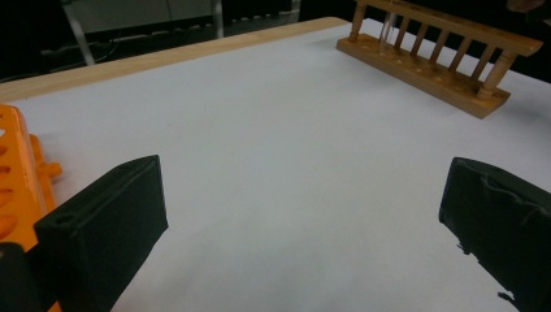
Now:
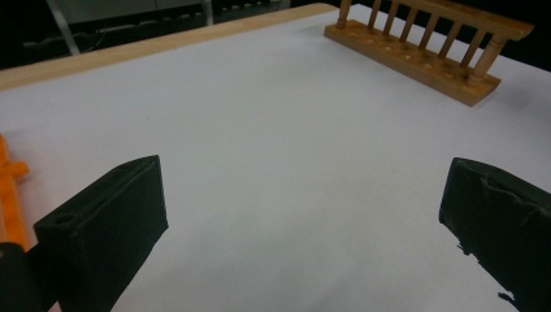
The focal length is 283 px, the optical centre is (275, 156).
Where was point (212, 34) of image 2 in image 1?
[228, 45]
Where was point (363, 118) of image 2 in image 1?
[376, 129]
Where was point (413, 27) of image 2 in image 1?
[424, 42]
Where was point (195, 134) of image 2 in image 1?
[216, 140]
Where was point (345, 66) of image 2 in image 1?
[357, 78]
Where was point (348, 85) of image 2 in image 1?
[361, 96]
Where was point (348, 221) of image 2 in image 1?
[365, 226]
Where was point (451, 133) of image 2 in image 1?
[462, 144]
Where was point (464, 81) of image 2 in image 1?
[474, 94]
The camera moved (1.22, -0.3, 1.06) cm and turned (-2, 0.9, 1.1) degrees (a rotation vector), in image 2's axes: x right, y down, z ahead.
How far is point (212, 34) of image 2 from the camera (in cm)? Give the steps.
In image 1: (228, 45)
Lens distortion: small
Corrected for the turn = (228, 45) rotated by (2, -0.9, -1.1) degrees = (220, 34)
Disparity in x = 220 − 212 = 8 px, too small to triangulate
Depth ≈ 47.7 cm
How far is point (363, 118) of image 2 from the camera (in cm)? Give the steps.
In image 1: (376, 129)
Lens distortion: small
Corrected for the turn = (376, 129) rotated by (2, -0.9, -1.1) degrees = (371, 117)
Disparity in x = 371 − 363 = 8 px, too small to triangulate
Depth ≈ 29.7 cm
